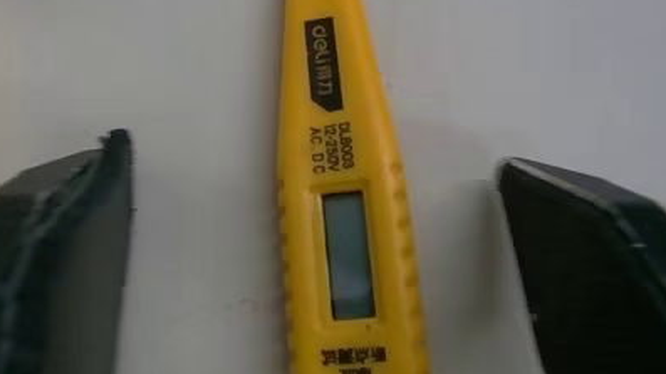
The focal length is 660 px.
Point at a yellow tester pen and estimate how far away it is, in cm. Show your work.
Position in the image: (341, 238)
Edge pixels: (279, 187), (401, 176)
Size in pixels = √((401 − 279)² + (187 − 176)²) = 122 px
Physical size ≈ 1.7 cm
Distance from the camera = focal length × physical size ÷ size in pixels = 660 × 1.7 ÷ 122 = 9.2 cm
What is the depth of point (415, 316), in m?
0.088
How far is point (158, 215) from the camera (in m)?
0.102
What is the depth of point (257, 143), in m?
0.105
